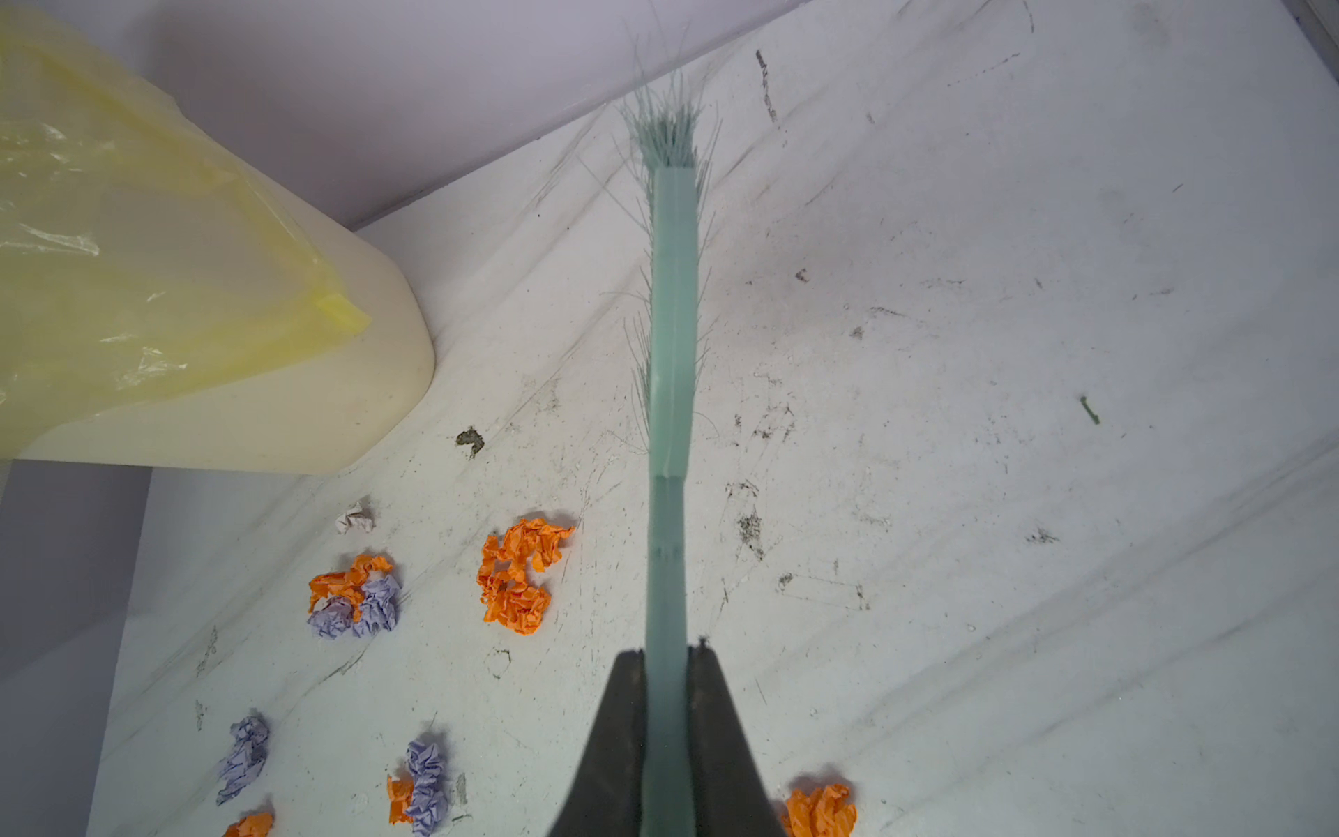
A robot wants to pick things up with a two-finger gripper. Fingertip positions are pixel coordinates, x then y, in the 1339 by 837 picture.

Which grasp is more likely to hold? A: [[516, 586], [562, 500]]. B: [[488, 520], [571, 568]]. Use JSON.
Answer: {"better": "B", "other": "finger_hits_object"}

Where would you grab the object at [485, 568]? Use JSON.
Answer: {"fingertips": [[511, 638], [528, 509]]}

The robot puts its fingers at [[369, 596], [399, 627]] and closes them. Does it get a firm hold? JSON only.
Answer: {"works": true}

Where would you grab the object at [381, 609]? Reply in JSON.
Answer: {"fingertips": [[370, 651], [389, 561]]}

